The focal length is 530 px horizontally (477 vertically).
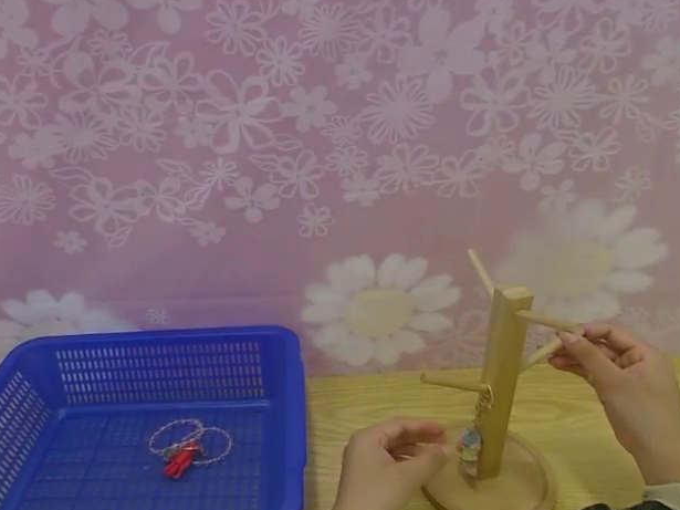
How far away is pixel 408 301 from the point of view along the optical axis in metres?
0.637

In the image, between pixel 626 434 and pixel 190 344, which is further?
pixel 190 344

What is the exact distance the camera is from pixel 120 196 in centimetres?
51.0

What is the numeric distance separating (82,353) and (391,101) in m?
0.480

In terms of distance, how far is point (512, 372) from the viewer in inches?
18.63

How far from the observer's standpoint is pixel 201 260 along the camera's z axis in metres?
0.567

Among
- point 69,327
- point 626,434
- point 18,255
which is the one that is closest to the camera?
point 626,434

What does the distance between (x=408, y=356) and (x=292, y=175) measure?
315 millimetres

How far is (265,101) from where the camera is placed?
1.537ft

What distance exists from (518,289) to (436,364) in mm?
290

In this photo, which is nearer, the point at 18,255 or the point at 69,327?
the point at 18,255

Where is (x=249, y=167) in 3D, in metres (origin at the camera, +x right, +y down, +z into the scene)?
(-0.088, -0.094, 0.503)

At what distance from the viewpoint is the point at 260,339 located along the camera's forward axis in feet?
2.027

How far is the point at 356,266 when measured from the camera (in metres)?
0.594

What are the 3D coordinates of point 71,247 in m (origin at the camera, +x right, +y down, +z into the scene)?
(-0.290, -0.008, 0.541)

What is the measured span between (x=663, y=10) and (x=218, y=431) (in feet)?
2.059

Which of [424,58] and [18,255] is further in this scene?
[18,255]

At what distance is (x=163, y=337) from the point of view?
615 millimetres

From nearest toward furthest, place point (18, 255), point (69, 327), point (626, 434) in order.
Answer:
1. point (626, 434)
2. point (18, 255)
3. point (69, 327)

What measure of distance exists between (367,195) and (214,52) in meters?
0.211

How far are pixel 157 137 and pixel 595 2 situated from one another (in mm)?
405

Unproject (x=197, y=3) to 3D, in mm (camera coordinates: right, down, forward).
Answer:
(-116, -230, 413)

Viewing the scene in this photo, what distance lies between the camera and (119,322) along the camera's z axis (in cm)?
61.8
